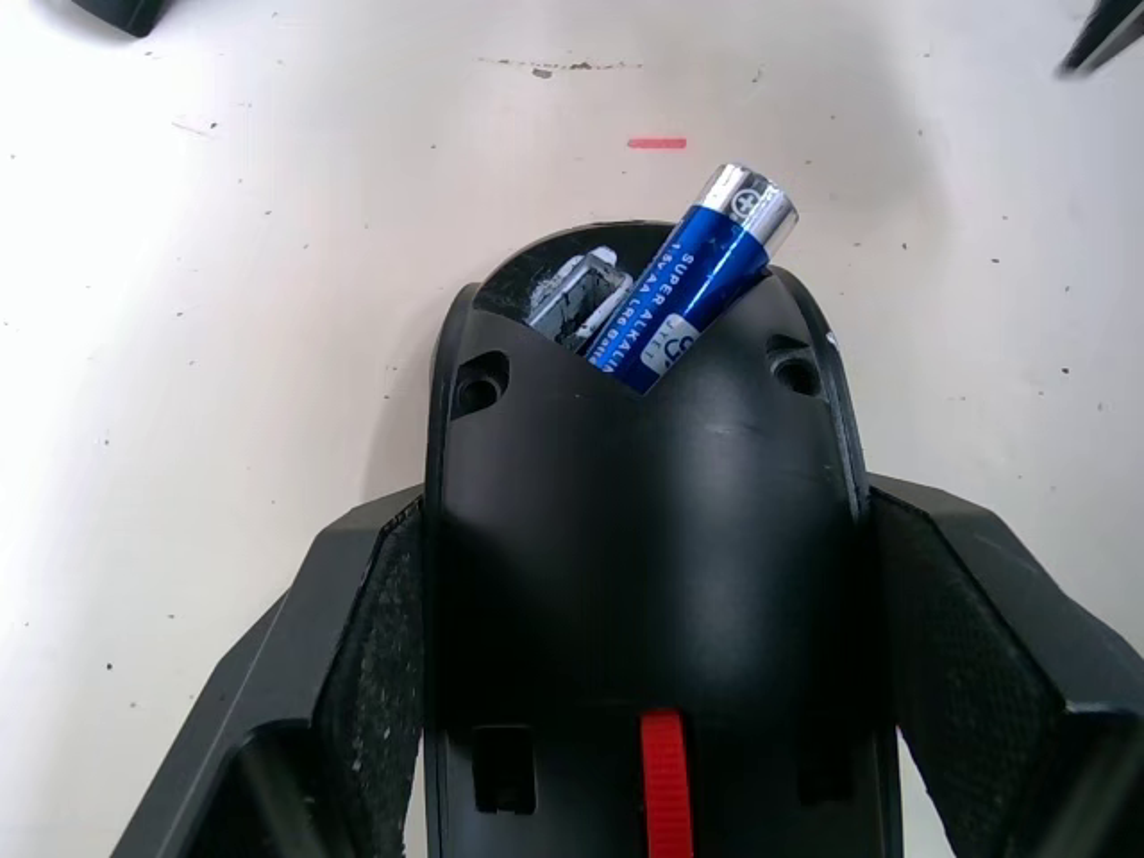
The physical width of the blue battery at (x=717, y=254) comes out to 1.2 centimeters.
